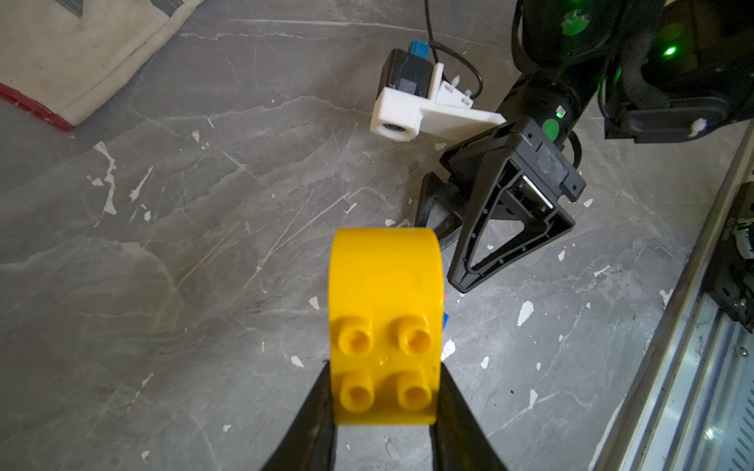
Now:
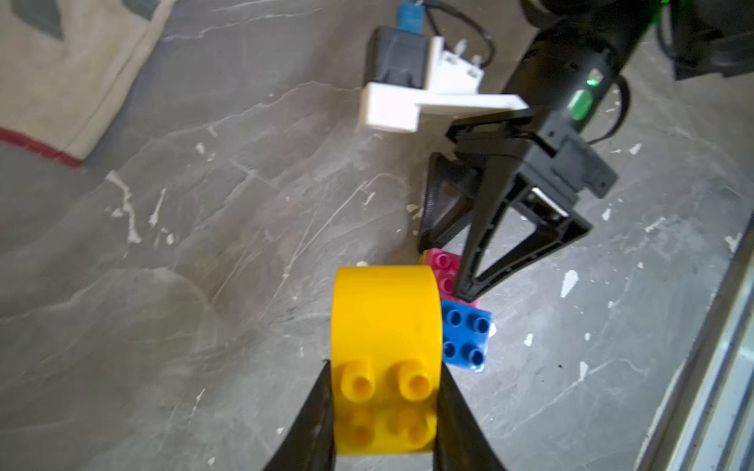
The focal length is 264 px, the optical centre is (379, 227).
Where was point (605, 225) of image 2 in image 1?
[560, 264]
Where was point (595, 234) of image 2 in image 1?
[551, 271]
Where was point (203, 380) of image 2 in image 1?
[153, 364]
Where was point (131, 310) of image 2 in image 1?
[90, 280]
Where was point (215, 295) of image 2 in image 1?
[183, 277]
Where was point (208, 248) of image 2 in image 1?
[185, 230]
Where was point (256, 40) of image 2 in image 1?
[267, 52]
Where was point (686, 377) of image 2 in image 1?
[624, 416]
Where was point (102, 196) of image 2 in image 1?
[85, 164]
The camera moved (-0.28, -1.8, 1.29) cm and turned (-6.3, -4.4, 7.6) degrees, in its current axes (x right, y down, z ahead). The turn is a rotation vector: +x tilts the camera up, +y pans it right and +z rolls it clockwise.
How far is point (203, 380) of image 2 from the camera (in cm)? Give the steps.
Match in image 1: (153, 364)
Lens distortion: small, but non-square pixels can throw off triangulation
Estimated depth ≈ 19.9 cm
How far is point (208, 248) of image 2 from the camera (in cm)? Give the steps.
Match in image 1: (185, 230)
Lens distortion: small
With the camera's turn undone = (185, 230) rotated by (6.3, 4.4, -7.6) degrees = (215, 225)
Shift in y = 225 - 248 = -23 px
Pixels from centre = 225 - 227 = -2 px
Depth = (focal length * move down - pixels from centre * move ahead) / shift = (264 * (-1.8) - (-2) * 1.29) / (-23) = (-475.2 - (-2.58)) / (-23) = -472.62 / (-23) = 20.5 cm
